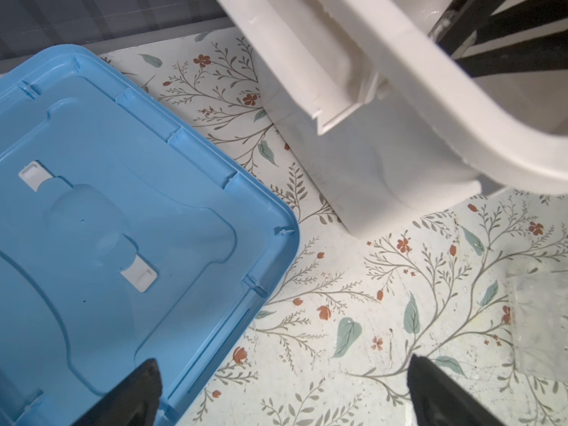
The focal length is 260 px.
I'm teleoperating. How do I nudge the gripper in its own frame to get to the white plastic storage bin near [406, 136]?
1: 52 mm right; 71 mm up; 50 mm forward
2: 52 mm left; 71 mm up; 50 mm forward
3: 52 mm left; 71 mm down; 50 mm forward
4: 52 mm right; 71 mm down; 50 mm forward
1
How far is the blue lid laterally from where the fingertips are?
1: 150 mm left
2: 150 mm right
1
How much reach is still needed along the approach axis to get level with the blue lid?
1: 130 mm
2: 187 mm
1
